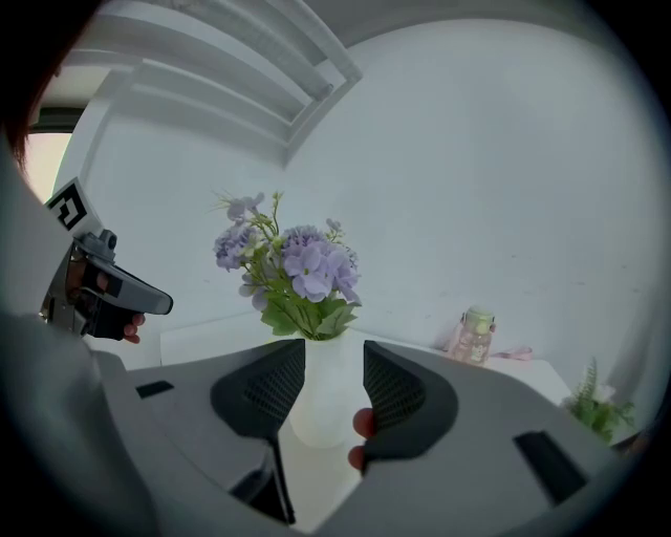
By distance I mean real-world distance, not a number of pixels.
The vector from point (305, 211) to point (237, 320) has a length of 61.4 centimetres.
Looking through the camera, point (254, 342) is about 49.2 centimetres away.
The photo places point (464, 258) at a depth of 39.4 centimetres.
